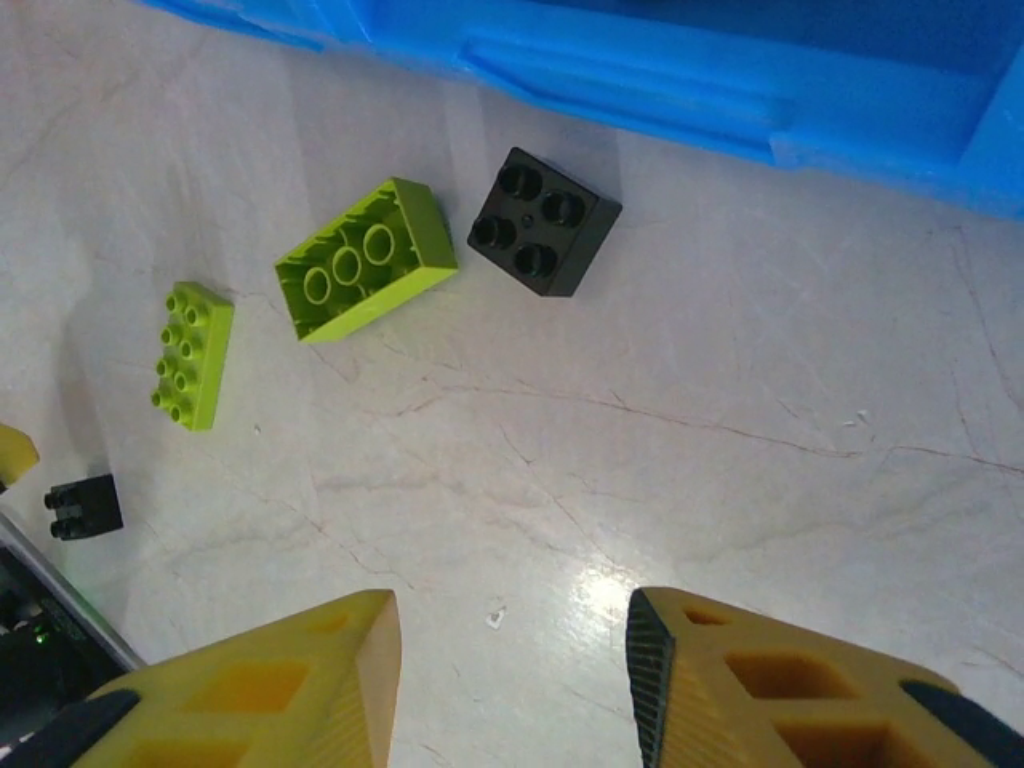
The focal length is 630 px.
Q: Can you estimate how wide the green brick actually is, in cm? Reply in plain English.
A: Around 3.5 cm, I'd say.
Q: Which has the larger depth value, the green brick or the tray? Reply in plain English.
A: The green brick lies farther out.
